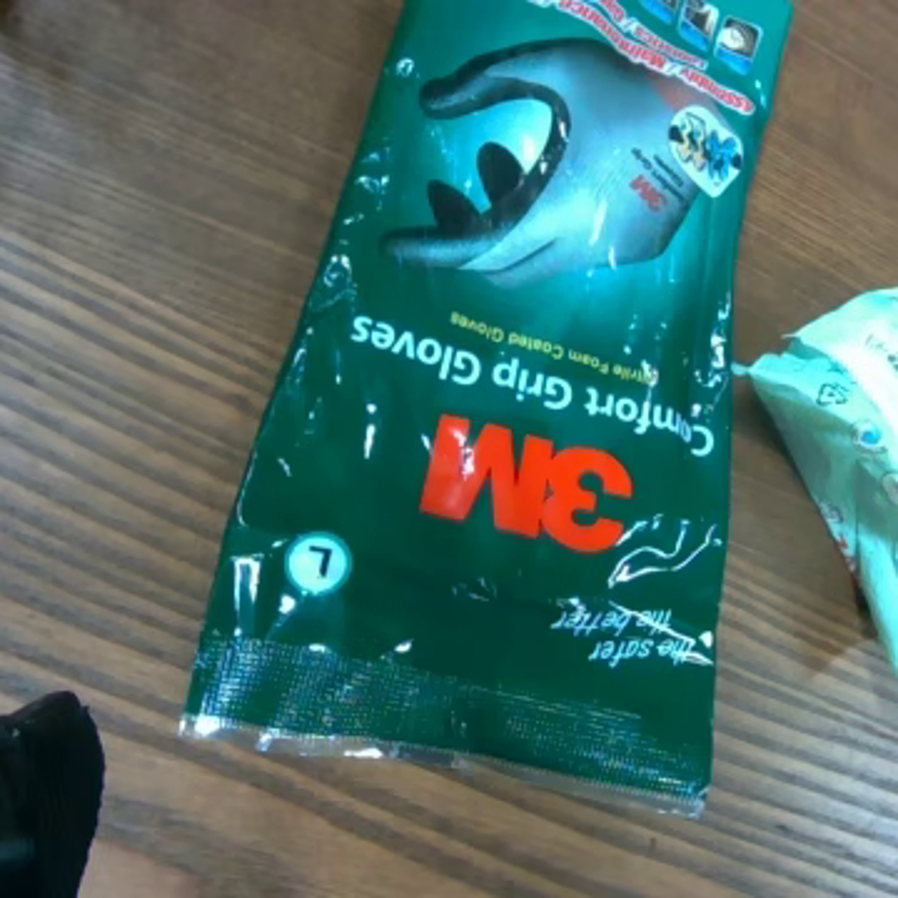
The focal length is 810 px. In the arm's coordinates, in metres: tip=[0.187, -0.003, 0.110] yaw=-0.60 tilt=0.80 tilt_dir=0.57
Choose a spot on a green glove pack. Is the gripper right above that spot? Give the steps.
Green glove pack: at (462, 619)
Going straight down, the gripper lands at: (373, 701)
Error right in the picture ≈ 0.021 m
Error up in the picture ≈ 0.021 m
Picture right, in the arm's axes = (cos(yaw), sin(yaw)) = (cos(-0.60), sin(-0.60)) = (0.825, -0.565)
Picture up, in the arm's axes = (-sin(yaw), cos(yaw)) = (0.565, 0.825)
Move = error right × picture right + error up × picture up = 0.021 × (0.825, -0.565) + 0.021 × (0.565, 0.825) = (0.029, 0.005) m
Goal = tip + move = (0.187, -0.003) + (0.029, 0.005) = (0.216, 0.002) m
Distance to move = √(0.029² + 0.005²) = 0.029 m
Lined up (within 0.02 m)? 0.029 ≥ 0.02, so no
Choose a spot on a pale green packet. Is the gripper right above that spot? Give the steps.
Pale green packet: at (856, 390)
Going straight down, the gripper lands at: (373, 701)
Error right in the picture ≈ 0.139 m
Error up in the picture ≈ 0.093 m
Picture right, in the arm's axes = (cos(yaw), sin(yaw)) = (cos(-0.60), sin(-0.60)) = (0.825, -0.565)
Picture up, in the arm's axes = (-sin(yaw), cos(yaw)) = (0.565, 0.825)
Move = error right × picture right + error up × picture up = 0.139 × (0.825, -0.565) + 0.093 × (0.565, 0.825) = (0.167, -0.002) m
Goal = tip + move = (0.187, -0.003) + (0.167, -0.002) = (0.354, -0.005) m
Distance to move = √(0.167² + (-0.002)²) = 0.167 m
Lined up (within 0.02 m)? 0.167 ≥ 0.02, so no
